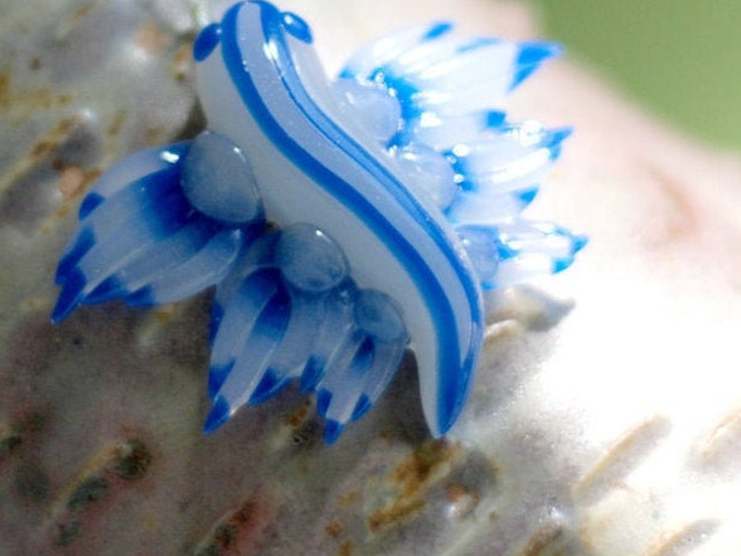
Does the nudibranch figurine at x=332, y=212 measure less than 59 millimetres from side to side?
Yes
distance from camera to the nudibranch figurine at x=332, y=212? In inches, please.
I'd say 4.2 inches.
